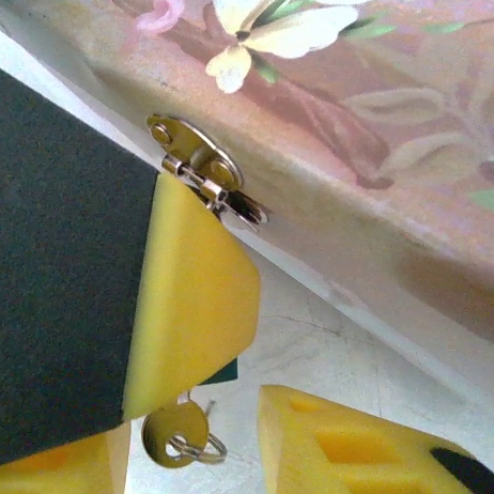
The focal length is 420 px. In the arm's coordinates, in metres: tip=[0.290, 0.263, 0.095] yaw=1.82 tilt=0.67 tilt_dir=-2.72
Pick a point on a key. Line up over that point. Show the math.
Key: at (172, 434)
Spot straight below the gripper: (191, 408)
Offset right in the picture ≈ -0.002 m
Offset up in the picture ≈ -0.004 m
Picture right, in the arm's axes = (cos(yaw), sin(yaw)) = (cos(1.82), sin(1.82)) = (-0.247, 0.969)
Picture up, in the arm's axes = (-sin(yaw), cos(yaw)) = (-0.969, -0.247)
Move = offset right × picture right + offset up × picture up = -0.002 × (-0.247, 0.969) + (-0.004) × (-0.969, -0.247) = (0.004, -0.001) m
New position = tip + move = (0.290, 0.263) + (0.004, -0.001) = (0.294, 0.262) m
Distance to move = √(0.004² + (-0.001)²) = 0.004 m
Lined up already (within 0.02 m)? 0.004 < 0.02, so yes
